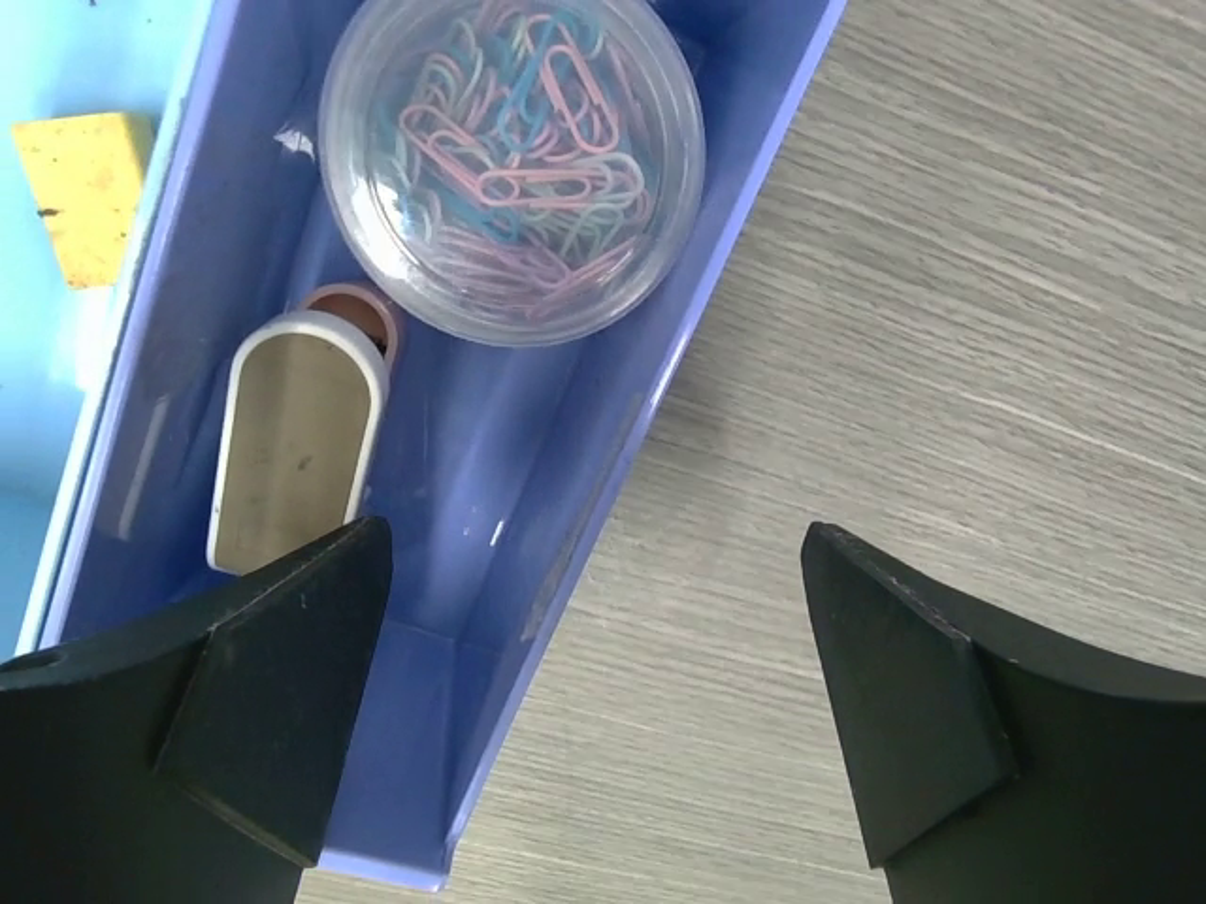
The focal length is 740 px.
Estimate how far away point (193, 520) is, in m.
0.16
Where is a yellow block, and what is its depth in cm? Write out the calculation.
Pixel: (85, 170)
Edges: (81, 116), (101, 286)
Apparent span = sqrt((101 - 81)^2 + (286 - 116)^2) = 171 px
True span: about 3.2 cm
Depth = focal length * true span / apparent span = 740 * 3.2 / 171 = 13.8 cm
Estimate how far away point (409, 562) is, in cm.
19.3
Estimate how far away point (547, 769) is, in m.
0.22
